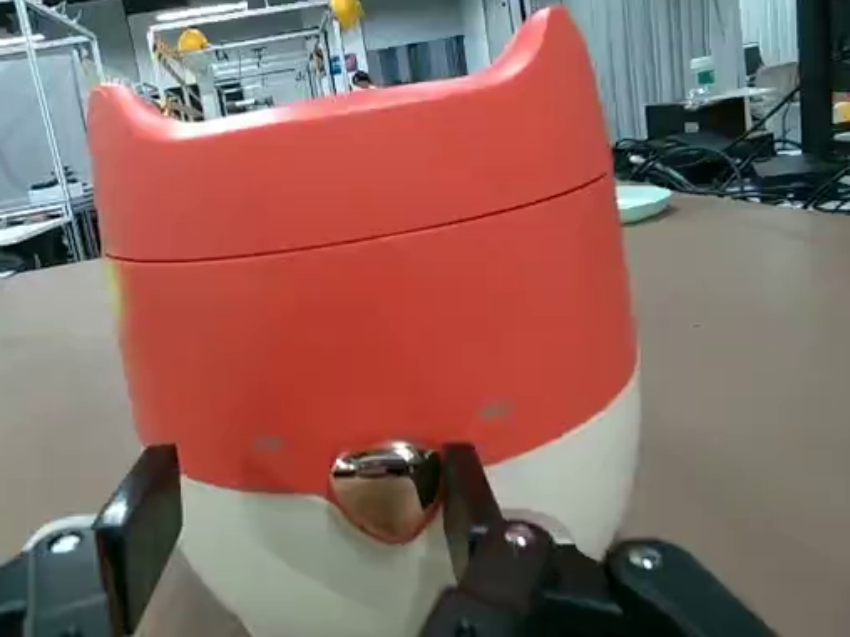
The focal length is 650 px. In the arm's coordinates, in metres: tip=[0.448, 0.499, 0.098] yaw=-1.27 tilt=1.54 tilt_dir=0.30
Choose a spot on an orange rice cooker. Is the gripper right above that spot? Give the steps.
Orange rice cooker: pixel (384, 353)
Going straight down, the gripper lands at: (314, 465)
Offset right in the image ≈ 0.021 m
Offset up in the image ≈ 0.001 m
Image right, in the arm's axes = (cos(yaw), sin(yaw)) = (cos(-1.27), sin(-1.27)) = (0.296, -0.955)
Image up, in the arm's axes = (-sin(yaw), cos(yaw)) = (0.955, 0.296)
Move = offset right · image right + offset up · image up = 0.021 · (0.296, -0.955) + 0.001 · (0.955, 0.296) = (0.007, -0.020) m
Target = tip + move = (0.448, 0.499) + (0.007, -0.020) = (0.455, 0.479) m
Distance to move = √(0.007² + (-0.020)²) = 0.021 m
Lined up (within 0.02 m)? 0.021 ≥ 0.02, so no
